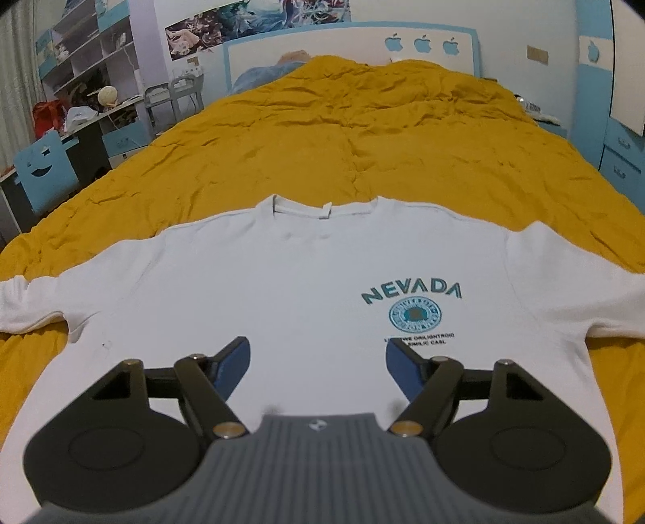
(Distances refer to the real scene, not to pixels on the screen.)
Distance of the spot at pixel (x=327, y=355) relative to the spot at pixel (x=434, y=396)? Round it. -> approx 17 centimeters
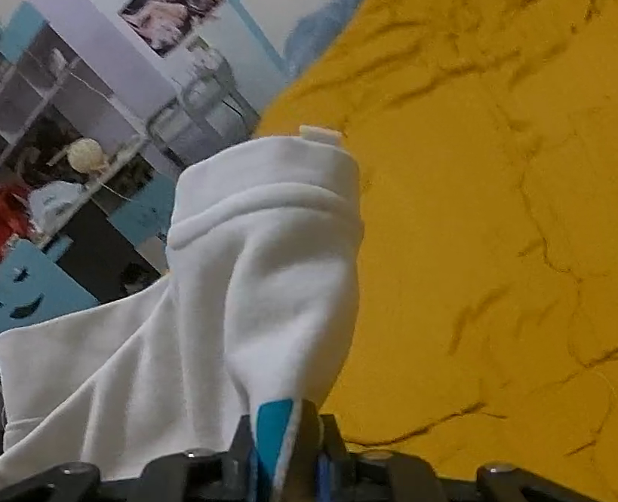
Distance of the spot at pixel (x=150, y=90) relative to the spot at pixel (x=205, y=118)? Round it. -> approx 52 centimeters
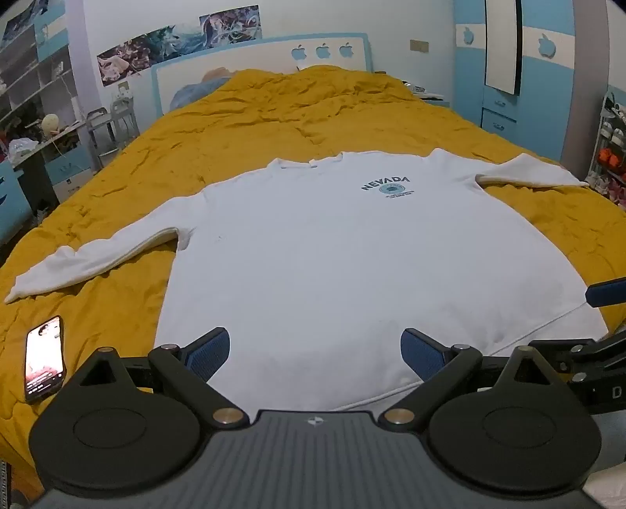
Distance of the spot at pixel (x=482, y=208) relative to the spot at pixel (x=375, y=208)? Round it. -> approx 17 centimeters
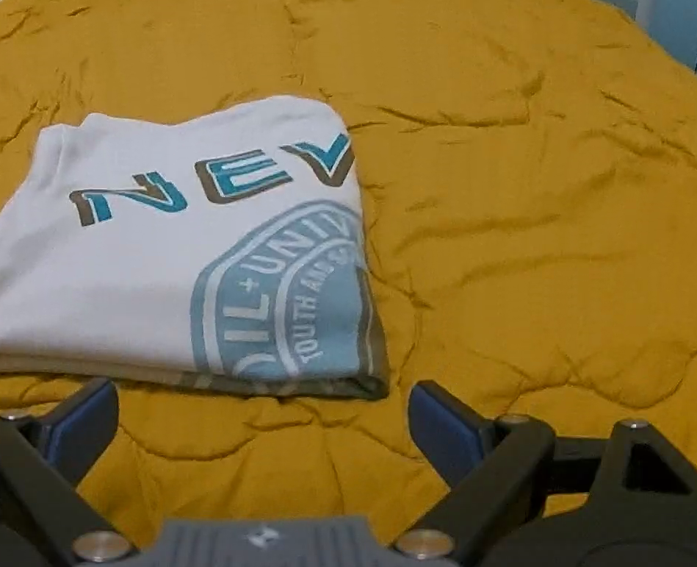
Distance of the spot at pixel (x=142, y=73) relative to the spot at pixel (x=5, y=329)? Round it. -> approx 50 centimeters
